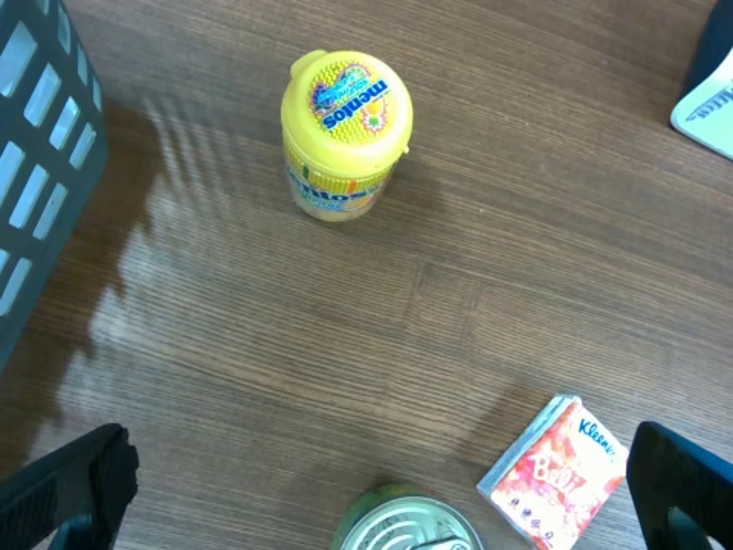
### When you look at this photo, can you tell me which of the two, the surface at (591,303) or the surface at (19,440), is positioned farther away from the camera that took it?
the surface at (591,303)

### What's the range from the camera to the surface at (573,368)?
29.7 cm

### Farther one, the surface at (90,162) or the surface at (464,373)?
the surface at (464,373)

### If I'm looking through this camera, how far away is the surface at (506,422)?
28.6 cm

### how far apart the surface at (90,162) and the surface at (464,373)
22.9 cm

### depth from camera for the surface at (588,249)
31.2 cm

